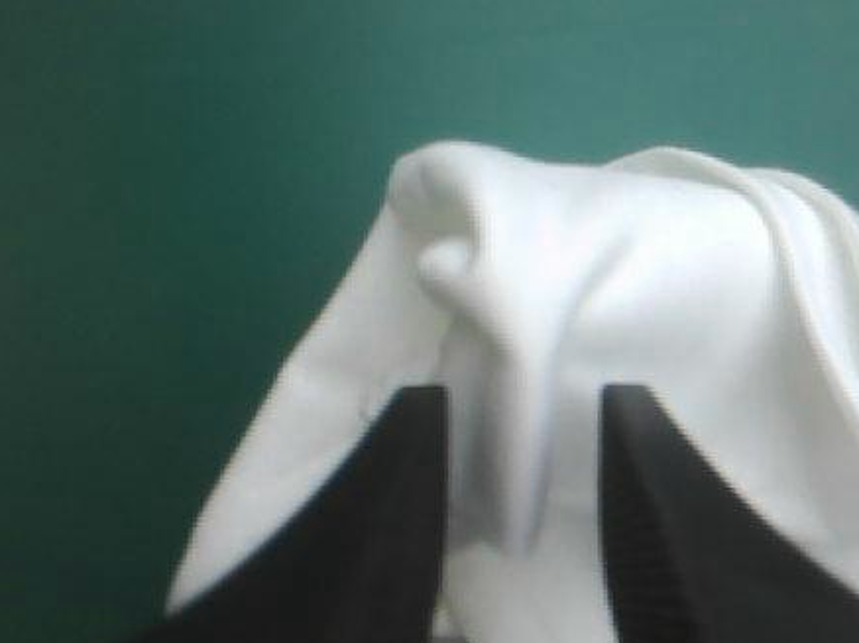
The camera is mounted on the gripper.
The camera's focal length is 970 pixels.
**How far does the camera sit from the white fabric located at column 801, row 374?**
Approximately 16.7 cm

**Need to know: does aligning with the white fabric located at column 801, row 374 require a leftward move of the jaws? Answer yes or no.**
No

